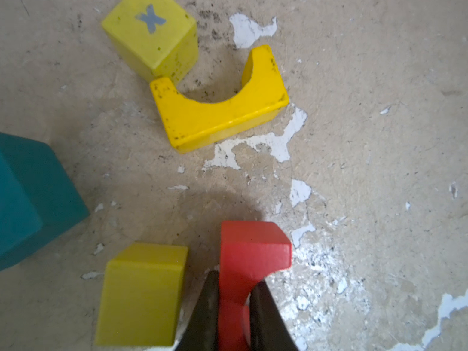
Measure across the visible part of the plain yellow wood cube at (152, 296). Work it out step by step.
Actual size ~ 3.1 cm
Edges: (102, 290), (181, 301)
Size in pixels = sqrt((181 - 102)**2 + (301 - 290)**2) = 80 px
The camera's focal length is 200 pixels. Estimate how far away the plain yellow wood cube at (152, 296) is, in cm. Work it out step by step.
Depth = focal length * actual size / size in pixels = 200 * 3.1 / 80 = 7.8 cm
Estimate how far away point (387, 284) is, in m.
0.127
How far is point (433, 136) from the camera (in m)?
0.138
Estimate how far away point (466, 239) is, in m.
0.137
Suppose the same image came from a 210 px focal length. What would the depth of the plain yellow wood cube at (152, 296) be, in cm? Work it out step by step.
Depth = focal length * actual size / size in pixels = 210 * 3.1 / 80 = 8.1 cm
